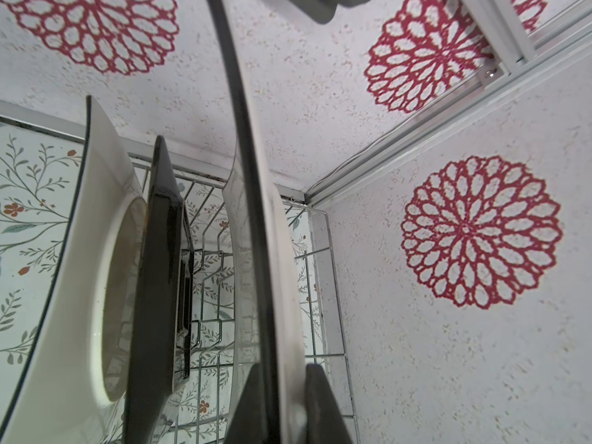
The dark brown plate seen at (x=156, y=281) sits 7.2 inches from the camera.
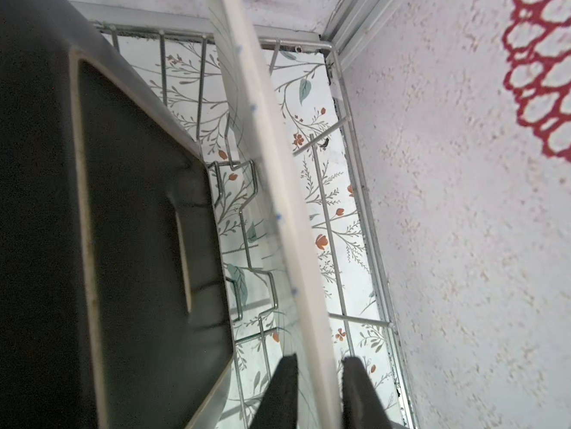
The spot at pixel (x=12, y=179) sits 3.2 inches from the camera.
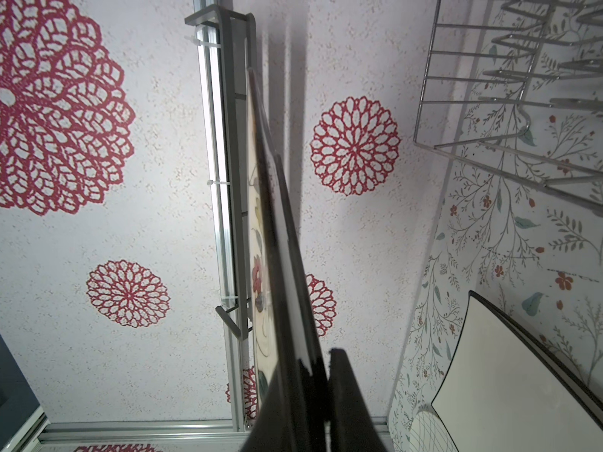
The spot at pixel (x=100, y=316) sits 23.7 inches from the camera.
